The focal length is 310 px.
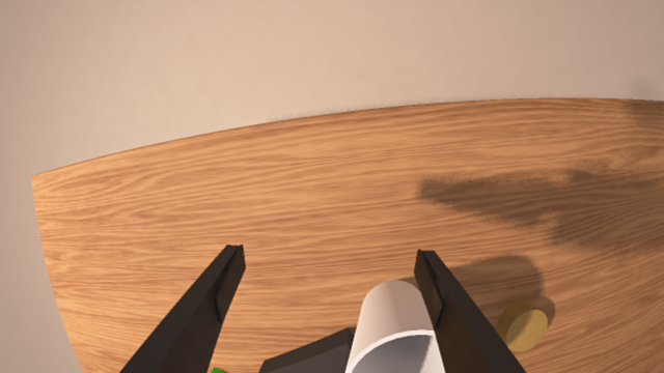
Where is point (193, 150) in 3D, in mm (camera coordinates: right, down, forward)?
(-128, -33, 269)

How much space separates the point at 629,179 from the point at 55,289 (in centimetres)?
73.7

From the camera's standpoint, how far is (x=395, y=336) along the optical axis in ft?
0.51

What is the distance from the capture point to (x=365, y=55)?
1.05 metres

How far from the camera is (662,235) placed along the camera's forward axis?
0.768ft

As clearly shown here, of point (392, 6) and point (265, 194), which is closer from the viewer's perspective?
point (265, 194)

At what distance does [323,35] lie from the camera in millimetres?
1058

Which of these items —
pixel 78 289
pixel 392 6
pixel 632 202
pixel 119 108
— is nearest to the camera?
pixel 632 202

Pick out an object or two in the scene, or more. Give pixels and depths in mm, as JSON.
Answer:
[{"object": "box", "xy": [314, 356], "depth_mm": 244}, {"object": "cylinder", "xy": [522, 325], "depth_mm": 234}, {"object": "cup", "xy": [391, 321], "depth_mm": 174}]

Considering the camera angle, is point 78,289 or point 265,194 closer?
point 265,194

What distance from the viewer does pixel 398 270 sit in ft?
0.86

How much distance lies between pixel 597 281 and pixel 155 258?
18.73 inches

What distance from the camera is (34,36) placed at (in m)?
1.17

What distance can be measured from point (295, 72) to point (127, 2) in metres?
0.98

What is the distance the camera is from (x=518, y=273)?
25.4cm

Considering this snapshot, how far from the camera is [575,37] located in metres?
0.97

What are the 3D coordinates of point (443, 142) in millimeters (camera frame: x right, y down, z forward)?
(94, -37, 252)

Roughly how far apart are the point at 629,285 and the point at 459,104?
1.029 feet
